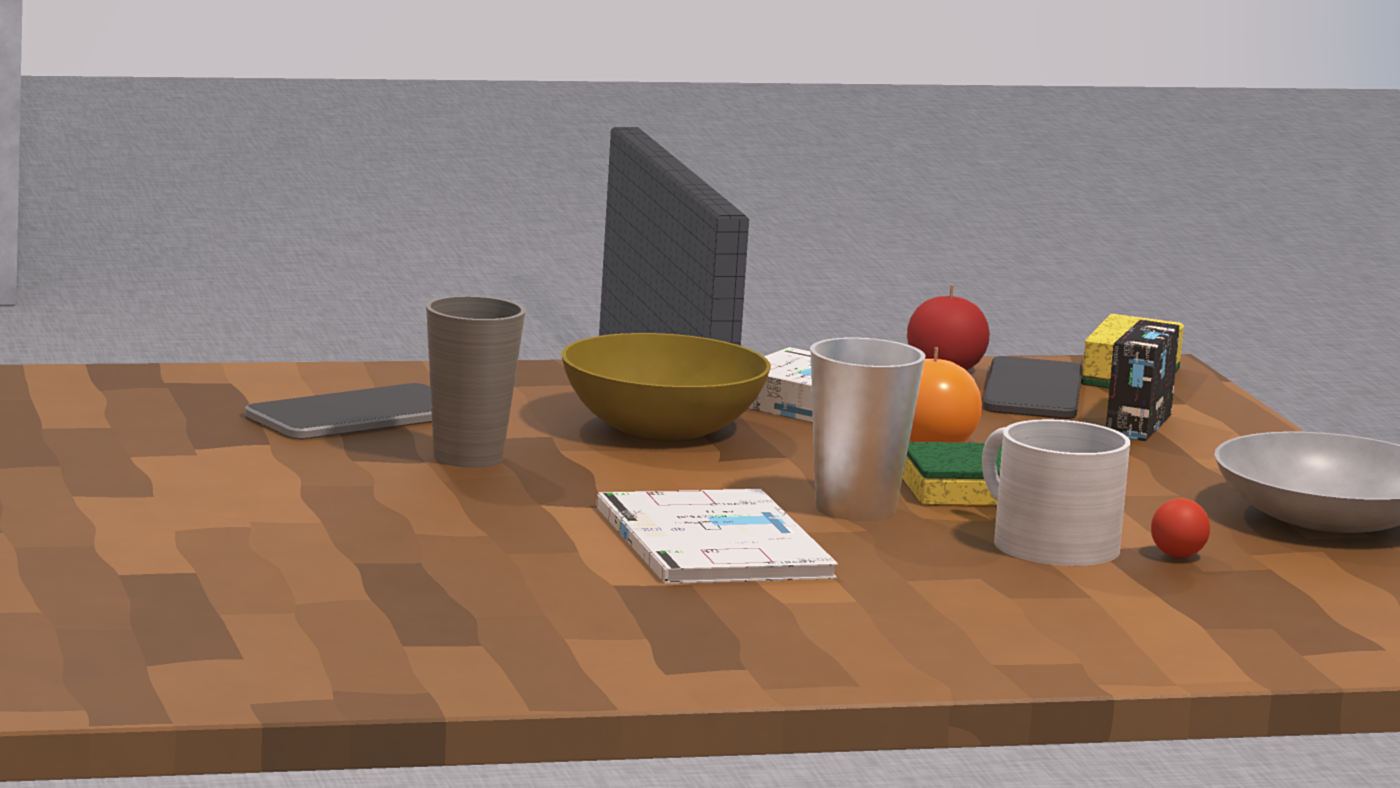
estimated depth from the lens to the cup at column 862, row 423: 2.84 m.
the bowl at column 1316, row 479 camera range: 3.00 m.
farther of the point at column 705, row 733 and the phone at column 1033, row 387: The phone at column 1033, row 387.
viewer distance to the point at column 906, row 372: 2.84 m.
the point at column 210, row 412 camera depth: 3.03 m.
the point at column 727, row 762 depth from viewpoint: 4.25 m.
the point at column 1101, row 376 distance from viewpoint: 3.26 m.
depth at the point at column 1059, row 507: 2.79 m.
